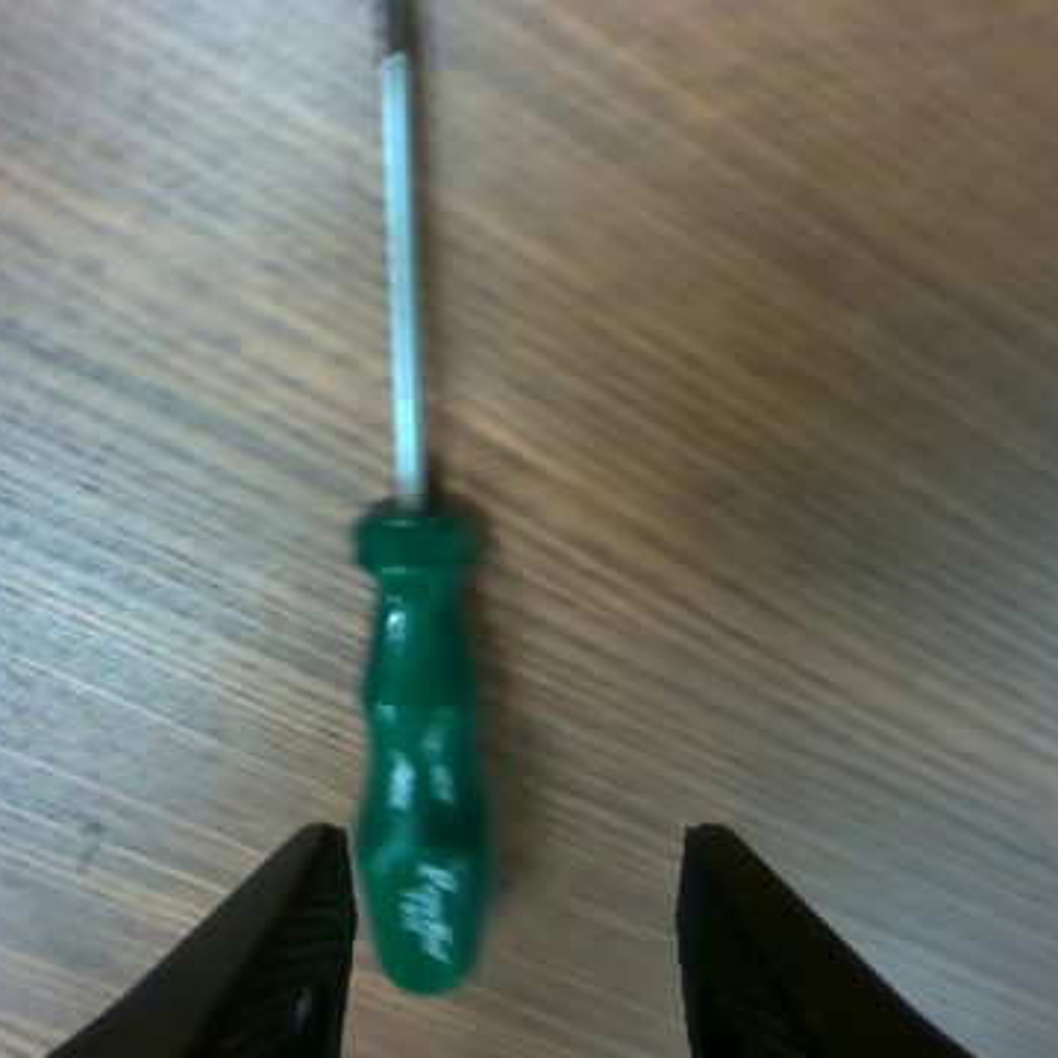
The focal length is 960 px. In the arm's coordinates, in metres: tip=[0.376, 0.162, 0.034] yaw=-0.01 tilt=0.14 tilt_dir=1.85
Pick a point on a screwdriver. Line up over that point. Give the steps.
Screwdriver: pixel (421, 850)
Going straight down, the gripper lands at: (534, 663)
Error right in the image ~ -0.014 m
Error up in the image ~ -0.020 m
Image right, in the arm's axes = (cos(yaw), sin(yaw)) = (cos(-0.01), sin(-0.01)) = (1.000, -0.010)
Image up, in the arm's axes = (-sin(yaw), cos(yaw)) = (0.010, 1.000)
Move = error right * image right + error up * image up = -0.014 * (1.000, -0.010) + (-0.020) * (0.010, 1.000) = (-0.014, -0.020) m
Goal = tip + move = (0.376, 0.162) + (-0.014, -0.020) = (0.362, 0.142) m
Distance to move = sqrt((-0.014)**2 + (-0.020)**2) = 0.024 m
Lined up before the move (within 0.02 m)? 0.024 >= 0.02, so no
